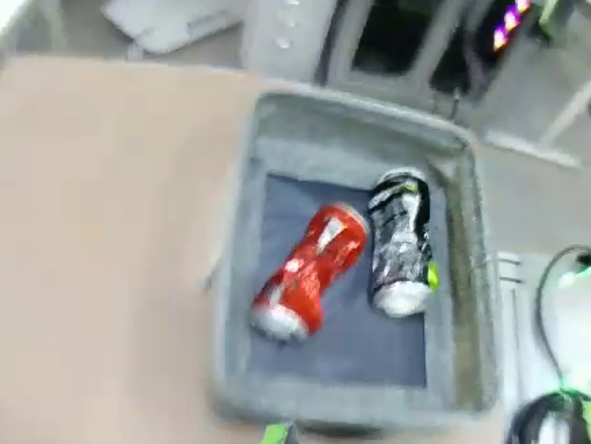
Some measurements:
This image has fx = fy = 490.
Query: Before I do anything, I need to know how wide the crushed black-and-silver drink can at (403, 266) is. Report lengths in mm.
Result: 50
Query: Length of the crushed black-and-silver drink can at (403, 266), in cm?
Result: 14.1
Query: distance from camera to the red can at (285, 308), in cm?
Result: 38.5
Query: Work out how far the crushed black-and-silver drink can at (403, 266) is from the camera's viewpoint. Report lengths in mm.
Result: 419
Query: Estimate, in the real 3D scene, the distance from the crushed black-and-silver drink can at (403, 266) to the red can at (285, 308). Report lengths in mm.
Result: 109
